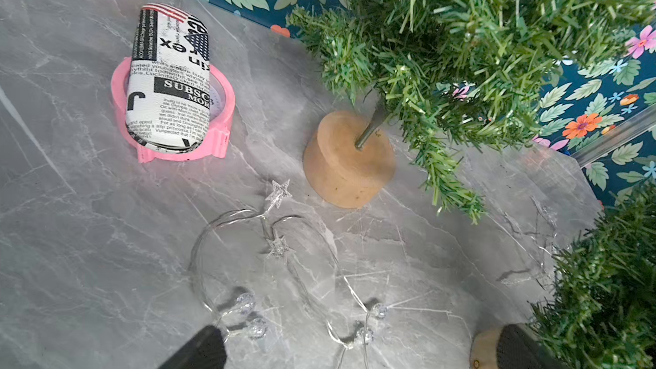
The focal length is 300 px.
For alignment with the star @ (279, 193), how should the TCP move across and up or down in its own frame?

Move the gripper 9.8 centimeters left and 8.4 centimeters down.

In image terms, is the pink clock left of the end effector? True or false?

True.

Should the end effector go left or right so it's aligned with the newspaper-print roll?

I'd say left.

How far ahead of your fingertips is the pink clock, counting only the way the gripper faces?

Around 22.6 centimeters to go.

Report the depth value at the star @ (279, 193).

33.4 centimeters.

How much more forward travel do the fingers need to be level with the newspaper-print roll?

About 18.2 centimeters along the axis.

